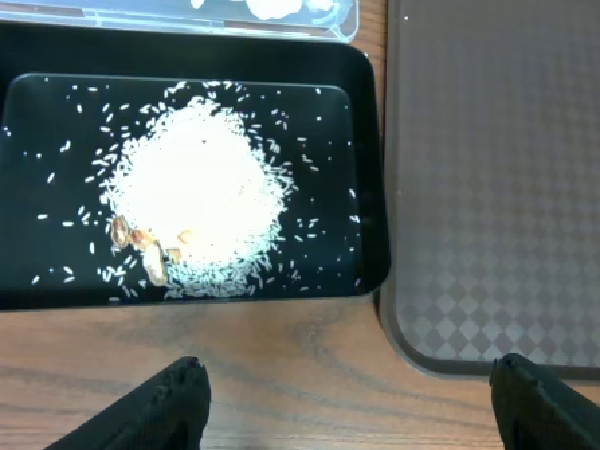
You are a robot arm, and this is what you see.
How far does point 593,223 lie from the point of view of this shot in centimeters? -> Roughly 33.5cm
Point 593,223 to point 424,258, how far in centimeters? -> Roughly 15.4cm
Give me the depth of point 157,425. [centimeters] -> Roughly 7.8cm
Let me know the depth of point 97,300. [centimeters] -> Roughly 29.3cm
What is the distance between the camera and point 379,47 in centimeters? -> Roughly 36.9cm
Roughly how far is point 575,323 from point 387,403 in the actual scene in centimeters? -> Roughly 15.8cm
